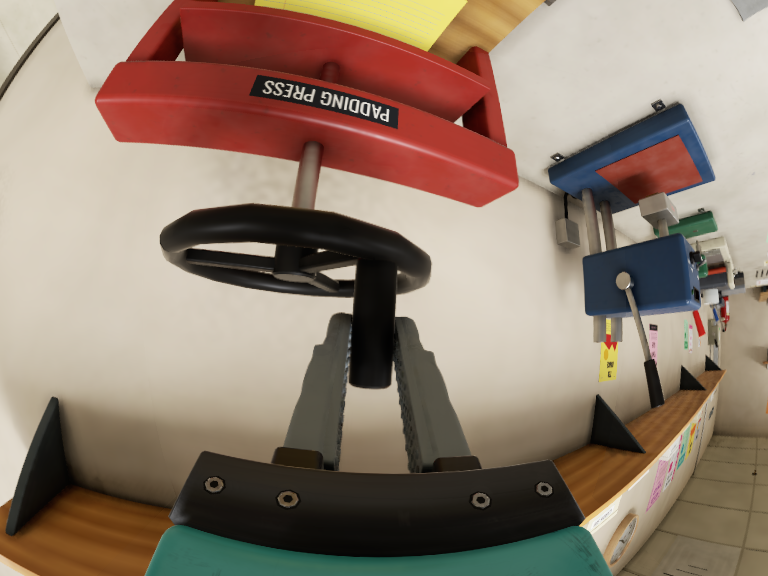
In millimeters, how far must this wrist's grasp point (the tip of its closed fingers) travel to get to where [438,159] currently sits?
162

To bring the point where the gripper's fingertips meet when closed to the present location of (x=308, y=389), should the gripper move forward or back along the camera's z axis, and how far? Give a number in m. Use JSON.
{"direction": "back", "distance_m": 0.071}

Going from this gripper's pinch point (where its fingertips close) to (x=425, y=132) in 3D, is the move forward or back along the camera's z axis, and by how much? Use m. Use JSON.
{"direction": "forward", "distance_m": 0.070}

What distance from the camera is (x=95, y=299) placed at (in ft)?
1.080

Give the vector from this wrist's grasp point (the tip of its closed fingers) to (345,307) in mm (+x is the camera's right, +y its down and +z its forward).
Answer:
(-55, 9, 324)

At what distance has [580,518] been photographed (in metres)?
0.041

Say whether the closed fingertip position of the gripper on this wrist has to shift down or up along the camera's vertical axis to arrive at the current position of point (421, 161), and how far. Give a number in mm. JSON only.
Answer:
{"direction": "up", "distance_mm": 131}

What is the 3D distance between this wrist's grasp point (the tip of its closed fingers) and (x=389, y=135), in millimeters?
154

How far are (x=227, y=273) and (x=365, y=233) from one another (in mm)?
171

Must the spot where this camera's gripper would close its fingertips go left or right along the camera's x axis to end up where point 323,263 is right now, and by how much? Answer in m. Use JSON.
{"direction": "left", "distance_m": 0.030}

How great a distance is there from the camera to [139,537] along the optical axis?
8.82 inches

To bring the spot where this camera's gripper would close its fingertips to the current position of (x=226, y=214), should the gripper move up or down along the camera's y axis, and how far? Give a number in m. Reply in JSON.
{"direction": "up", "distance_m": 0.055}

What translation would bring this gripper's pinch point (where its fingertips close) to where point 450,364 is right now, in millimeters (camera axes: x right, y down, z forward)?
(130, 120, 387)

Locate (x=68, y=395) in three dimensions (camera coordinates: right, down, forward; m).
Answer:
(-0.504, 0.172, 0.284)

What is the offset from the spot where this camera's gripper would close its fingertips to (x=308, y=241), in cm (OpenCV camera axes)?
(-2.6, -4.2, -3.8)

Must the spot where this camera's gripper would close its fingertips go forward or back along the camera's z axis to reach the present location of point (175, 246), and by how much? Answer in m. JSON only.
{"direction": "back", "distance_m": 0.028}

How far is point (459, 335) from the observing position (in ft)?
1.866

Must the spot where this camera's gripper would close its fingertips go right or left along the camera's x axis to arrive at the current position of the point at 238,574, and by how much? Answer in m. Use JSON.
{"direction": "left", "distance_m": 0.016}

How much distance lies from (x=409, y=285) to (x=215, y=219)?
0.141m
